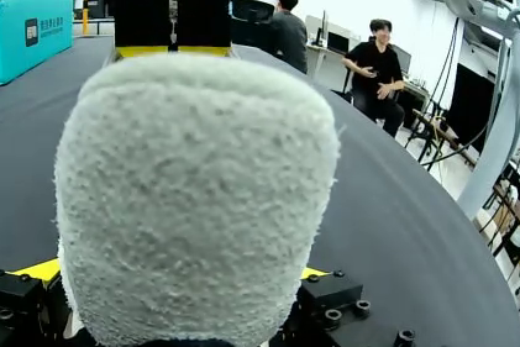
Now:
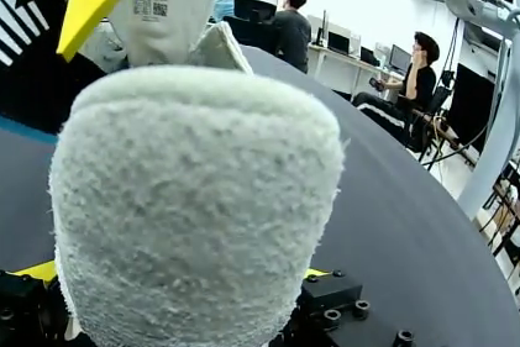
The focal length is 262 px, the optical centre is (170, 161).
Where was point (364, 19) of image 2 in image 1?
[363, 19]
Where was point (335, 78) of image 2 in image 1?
[334, 78]
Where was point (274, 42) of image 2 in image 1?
[273, 42]
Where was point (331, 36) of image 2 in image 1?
[331, 36]
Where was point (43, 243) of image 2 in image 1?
[43, 245]
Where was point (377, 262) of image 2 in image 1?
[377, 262]
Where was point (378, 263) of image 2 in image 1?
[378, 264]
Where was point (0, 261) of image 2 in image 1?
out of view
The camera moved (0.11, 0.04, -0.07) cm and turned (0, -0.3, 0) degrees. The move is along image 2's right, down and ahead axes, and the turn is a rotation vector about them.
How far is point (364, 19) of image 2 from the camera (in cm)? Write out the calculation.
Same point in image 1: (363, 19)
Lens distortion: too large to triangulate
Depth by eye ≈ 261.0 cm
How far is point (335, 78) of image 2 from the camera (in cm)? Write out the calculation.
Same point in image 1: (334, 78)
Lens distortion: too large to triangulate
Depth by eye ≈ 304.3 cm
